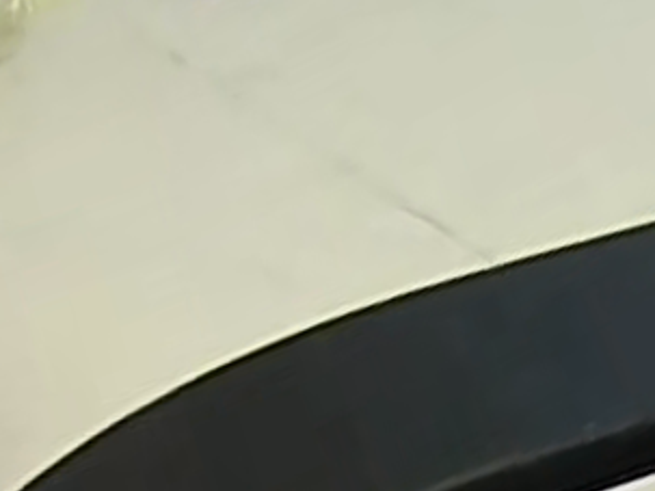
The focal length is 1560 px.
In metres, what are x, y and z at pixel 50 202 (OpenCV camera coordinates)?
(-0.214, -0.033, 1.207)

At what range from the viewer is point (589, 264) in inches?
11.36

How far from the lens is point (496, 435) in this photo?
262 millimetres

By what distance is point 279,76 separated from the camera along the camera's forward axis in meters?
1.303

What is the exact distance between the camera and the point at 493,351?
0.274 m

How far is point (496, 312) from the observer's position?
0.280 meters

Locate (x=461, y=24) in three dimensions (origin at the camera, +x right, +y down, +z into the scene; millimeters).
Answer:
(116, -191, 1367)

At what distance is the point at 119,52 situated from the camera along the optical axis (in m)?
1.294

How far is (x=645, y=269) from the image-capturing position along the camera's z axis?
0.289 m

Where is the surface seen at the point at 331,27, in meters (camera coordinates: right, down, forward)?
(0.004, -0.188, 1.353)

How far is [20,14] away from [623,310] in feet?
3.533

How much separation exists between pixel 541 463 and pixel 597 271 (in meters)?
0.043

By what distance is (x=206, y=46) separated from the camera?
51.85 inches

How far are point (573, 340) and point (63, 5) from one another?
108.9 centimetres

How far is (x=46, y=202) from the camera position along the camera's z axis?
3.955 ft
